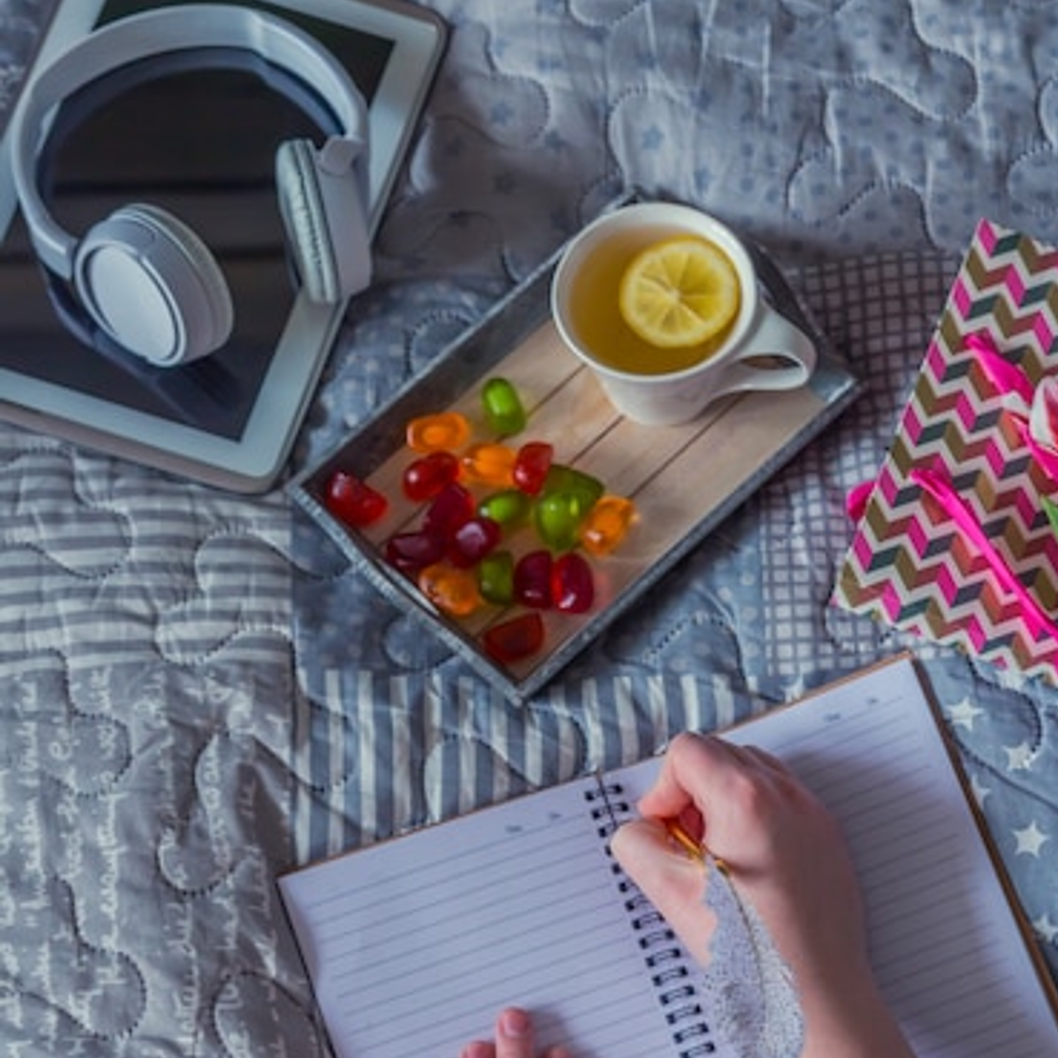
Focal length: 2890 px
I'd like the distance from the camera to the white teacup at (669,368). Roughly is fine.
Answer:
128 cm or so.
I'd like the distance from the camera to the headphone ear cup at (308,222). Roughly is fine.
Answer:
127 cm or so.
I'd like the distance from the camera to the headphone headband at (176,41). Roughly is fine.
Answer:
133 cm or so.
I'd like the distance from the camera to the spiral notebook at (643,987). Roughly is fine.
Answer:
124 cm or so.
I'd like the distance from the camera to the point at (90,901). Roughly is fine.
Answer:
124 cm or so.
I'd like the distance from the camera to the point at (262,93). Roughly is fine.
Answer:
134 cm or so.
